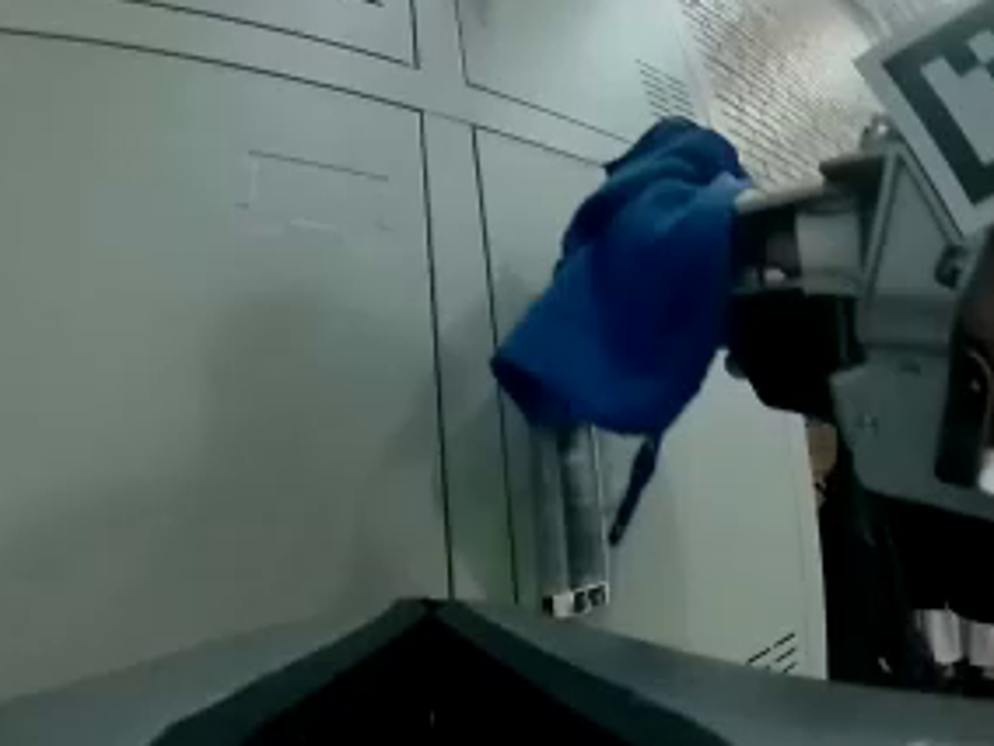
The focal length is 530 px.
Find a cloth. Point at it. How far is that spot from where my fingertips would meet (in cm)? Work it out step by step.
Where the fingertips would meet: at (469, 595), depth ≈ 11.0 cm
Cloth: at (621, 341), depth ≈ 18.2 cm
Forward = object depth − fingertip depth = 18.2 − 11.0 = 7.2 cm
Right of the fingertips ≈ 5.9 cm
Down from the fingertips ≈ -5.7 cm
Distance = √(forward² + right² + down²) = √(7.2² + 5.9² + (-5.7)²) = 10.9 cm
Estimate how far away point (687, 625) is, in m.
0.257
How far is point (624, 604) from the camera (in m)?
0.241
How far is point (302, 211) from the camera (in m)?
0.217
